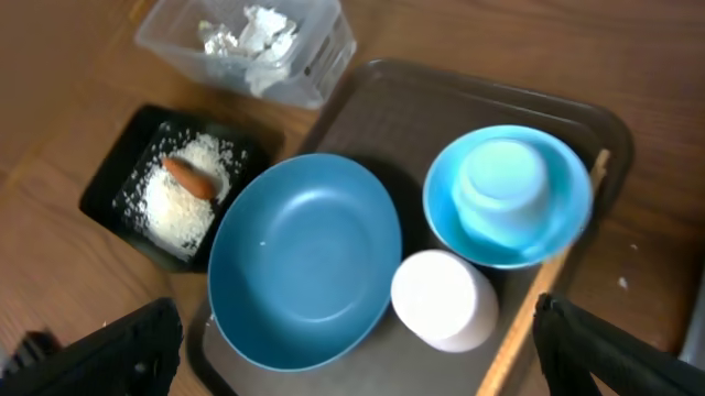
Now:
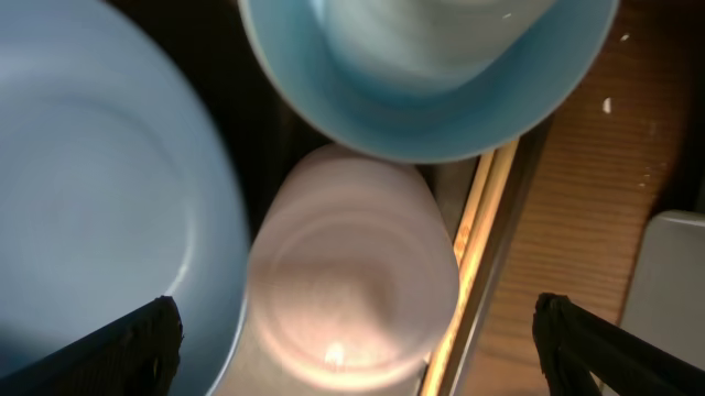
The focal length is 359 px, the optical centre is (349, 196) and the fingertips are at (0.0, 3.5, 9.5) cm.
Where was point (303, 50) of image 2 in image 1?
[448, 219]
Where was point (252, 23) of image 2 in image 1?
[427, 206]
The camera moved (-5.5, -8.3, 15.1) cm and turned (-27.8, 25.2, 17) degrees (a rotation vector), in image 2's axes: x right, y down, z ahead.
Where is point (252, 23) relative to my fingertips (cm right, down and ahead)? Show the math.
Match in image 1: (427, 206)
Lens distortion: small, but there's too little parallax to triangulate reliably
Depth ≈ 11.6 cm
Right of the camera = (x − centre x) × depth / focal length = (252 − 349) × 11.6 / 359 = -3.1 cm
Down from the camera = (y − centre y) × depth / focal length = (23 − 196) × 11.6 / 359 = -5.6 cm
From the fingertips = (right, down, depth) − fingertips = (-3.1, -5.6, 11.6) − (0.0, 3.5, 9.5) = (-3.1, -9.1, 2.1) cm
If I closed now, would that point be between the fingertips? no
